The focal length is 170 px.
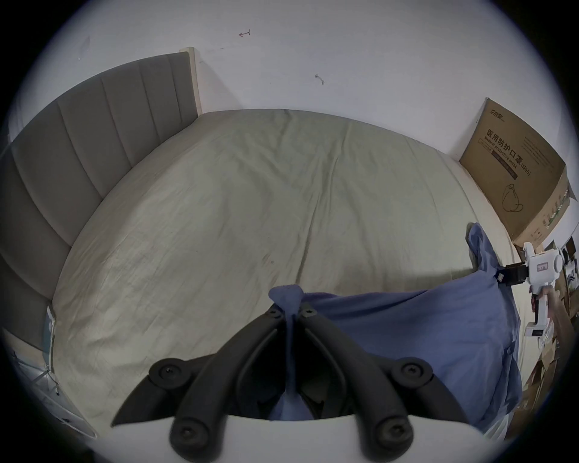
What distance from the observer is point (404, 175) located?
37.1 cm

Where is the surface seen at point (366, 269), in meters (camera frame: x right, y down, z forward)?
(0.102, 0.049, 0.211)

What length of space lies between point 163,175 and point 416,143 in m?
0.983

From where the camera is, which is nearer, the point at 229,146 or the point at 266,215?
the point at 266,215

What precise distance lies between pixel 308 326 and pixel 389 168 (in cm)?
44.5

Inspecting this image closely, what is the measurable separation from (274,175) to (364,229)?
0.191 meters

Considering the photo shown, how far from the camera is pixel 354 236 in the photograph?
9.55 inches

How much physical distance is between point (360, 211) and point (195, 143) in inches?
19.04

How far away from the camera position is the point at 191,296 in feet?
0.576

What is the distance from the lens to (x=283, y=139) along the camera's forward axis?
425 mm

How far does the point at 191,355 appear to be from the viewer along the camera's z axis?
0.442 feet

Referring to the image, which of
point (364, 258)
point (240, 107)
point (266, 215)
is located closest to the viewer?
point (364, 258)

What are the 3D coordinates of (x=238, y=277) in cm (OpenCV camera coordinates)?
(-6.2, 5.5, 19.6)

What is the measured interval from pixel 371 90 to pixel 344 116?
185 millimetres

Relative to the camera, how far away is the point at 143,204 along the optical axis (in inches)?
10.40

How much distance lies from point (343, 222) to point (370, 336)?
16.7cm

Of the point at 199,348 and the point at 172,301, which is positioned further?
the point at 172,301

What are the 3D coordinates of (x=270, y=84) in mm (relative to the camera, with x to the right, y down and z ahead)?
(-84, -649, 569)

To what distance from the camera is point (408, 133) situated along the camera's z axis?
632mm

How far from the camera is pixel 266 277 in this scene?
0.199 metres

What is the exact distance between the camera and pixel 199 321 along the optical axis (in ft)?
0.523

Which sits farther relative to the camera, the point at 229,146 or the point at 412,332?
the point at 229,146

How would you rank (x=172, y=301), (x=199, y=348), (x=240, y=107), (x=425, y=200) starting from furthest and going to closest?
(x=240, y=107) > (x=425, y=200) > (x=172, y=301) > (x=199, y=348)
